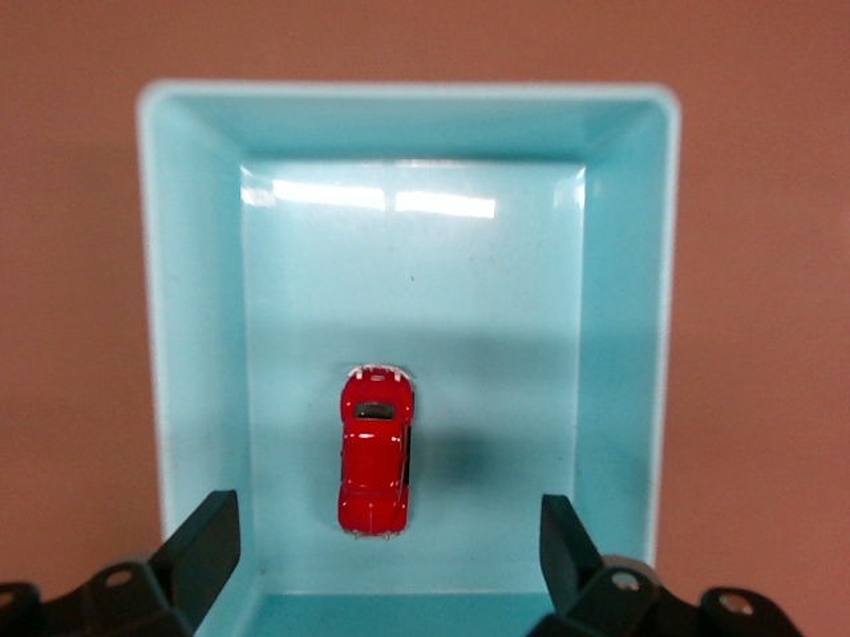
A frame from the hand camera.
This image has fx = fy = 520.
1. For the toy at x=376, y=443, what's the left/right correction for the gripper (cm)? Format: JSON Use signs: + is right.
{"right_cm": -1.9}
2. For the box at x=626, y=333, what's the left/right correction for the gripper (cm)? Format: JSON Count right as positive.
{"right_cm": 11.7}
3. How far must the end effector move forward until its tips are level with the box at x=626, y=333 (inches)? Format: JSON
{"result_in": 4.5}
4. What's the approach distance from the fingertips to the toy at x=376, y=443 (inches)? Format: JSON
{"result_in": 5.4}
